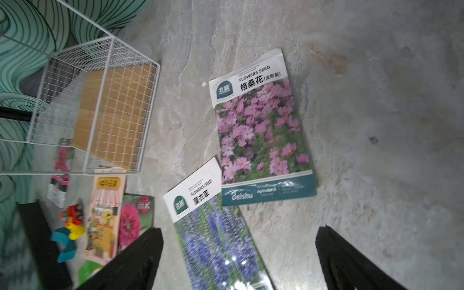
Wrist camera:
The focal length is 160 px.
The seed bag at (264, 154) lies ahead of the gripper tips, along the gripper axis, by 10.9 centimetres.
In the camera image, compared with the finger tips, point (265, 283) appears lower.
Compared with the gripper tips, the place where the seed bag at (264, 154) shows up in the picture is higher.
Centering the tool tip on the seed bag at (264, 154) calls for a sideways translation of 3.4 centimetres to the right.
